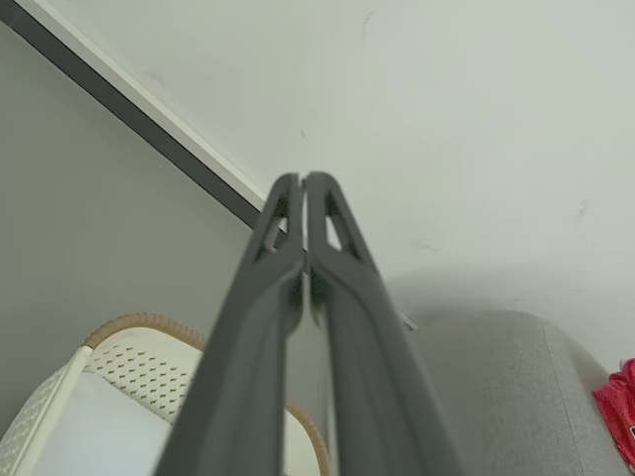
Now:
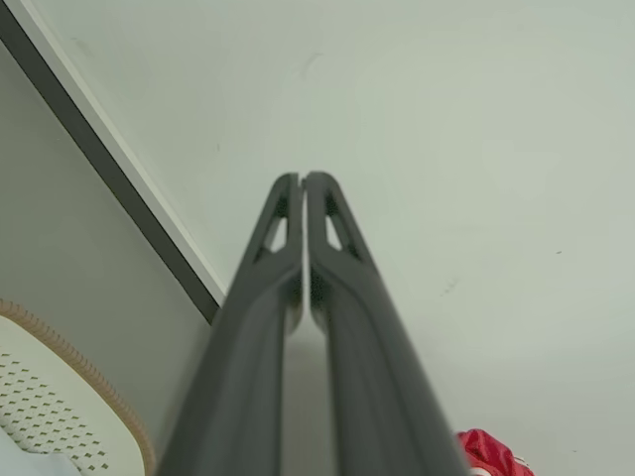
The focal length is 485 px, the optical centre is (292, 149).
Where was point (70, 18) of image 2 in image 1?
[138, 53]
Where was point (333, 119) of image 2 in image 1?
[406, 73]
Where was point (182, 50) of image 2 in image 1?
[242, 51]
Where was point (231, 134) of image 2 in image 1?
[311, 117]
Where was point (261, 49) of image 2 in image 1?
[315, 26]
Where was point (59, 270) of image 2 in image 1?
[190, 282]
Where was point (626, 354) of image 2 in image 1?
out of view
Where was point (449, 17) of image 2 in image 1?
out of view
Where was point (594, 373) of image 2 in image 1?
out of view
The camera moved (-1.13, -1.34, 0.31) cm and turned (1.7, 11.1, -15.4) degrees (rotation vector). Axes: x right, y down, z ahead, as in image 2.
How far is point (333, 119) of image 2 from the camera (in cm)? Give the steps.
In image 1: (406, 73)
Lens distortion: small
Without the rotation = (406, 73) rotated by (-1.7, -11.1, 15.4) degrees = (324, 109)
Disparity in y = 109 - 119 = -10 px
Pixels from centre = 109 - 149 = -40 px
Depth = (focal length · move down - pixels from centre · move ahead) / disparity = (485 · (-1.34) - (-40) · 0.31) / (-10) = (-649.9 - (-12.4)) / (-10) = -637.5 / (-10) = 63.8 cm
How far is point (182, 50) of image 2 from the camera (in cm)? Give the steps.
In image 1: (242, 51)
Lens distortion: small
Without the rotation = (242, 51) rotated by (-1.7, -11.1, 15.4) degrees = (173, 40)
Disparity in y = 40 - 50 = -10 px
Pixels from centre = 40 - 149 = -109 px
Depth = (focal length · move down - pixels from centre · move ahead) / disparity = (485 · (-1.34) - (-109) · 0.31) / (-10) = (-649.9 - (-33.79)) / (-10) = -616.11 / (-10) = 61.6 cm
